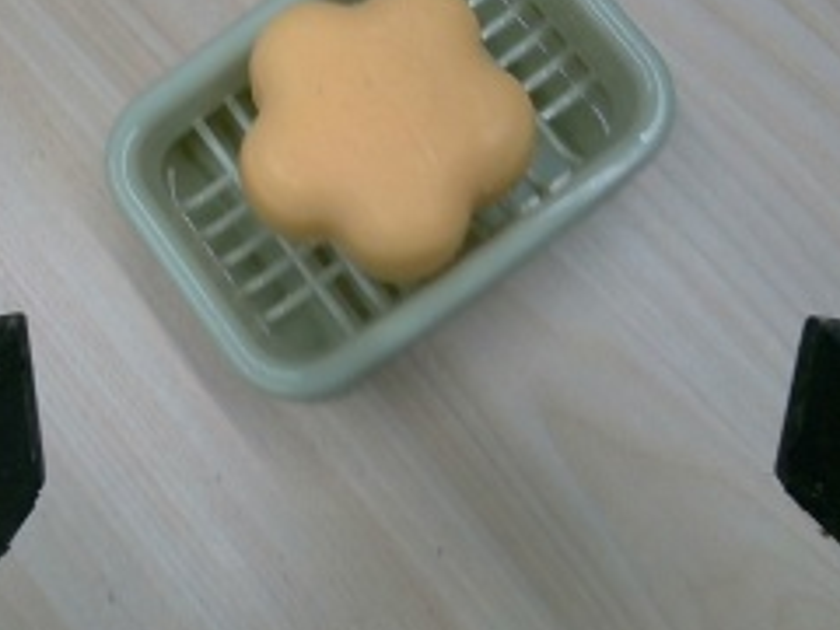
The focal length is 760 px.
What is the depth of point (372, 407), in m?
0.20
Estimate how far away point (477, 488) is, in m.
0.20
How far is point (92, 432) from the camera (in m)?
0.20
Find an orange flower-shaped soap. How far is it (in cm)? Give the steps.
Location: (386, 141)
Edge pixels: (284, 233), (468, 12)
Apparent size = √((468 − 284)² + (233 − 12)²) = 288 px
Physical size ≈ 6.3 cm
Distance from the camera = focal length × physical size / apparent size = 760 × 6.3 / 288 = 16.6 cm
